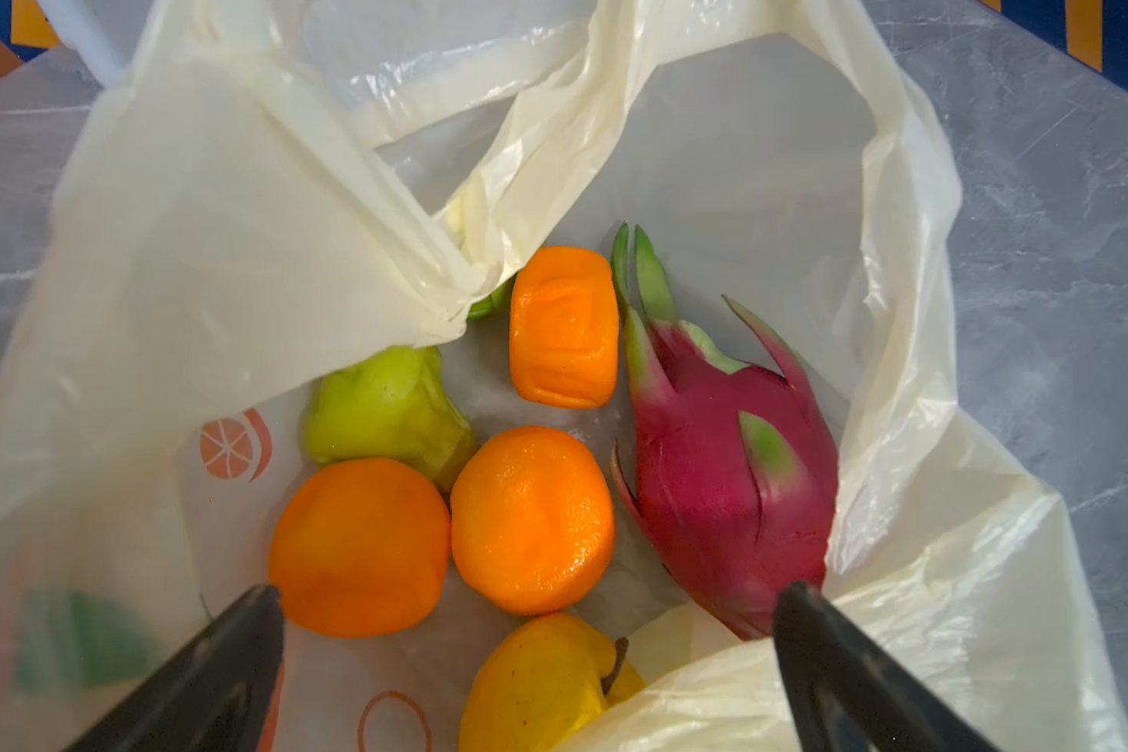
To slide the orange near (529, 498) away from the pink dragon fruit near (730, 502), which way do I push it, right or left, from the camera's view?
left
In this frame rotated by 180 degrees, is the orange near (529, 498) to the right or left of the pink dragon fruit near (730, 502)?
right
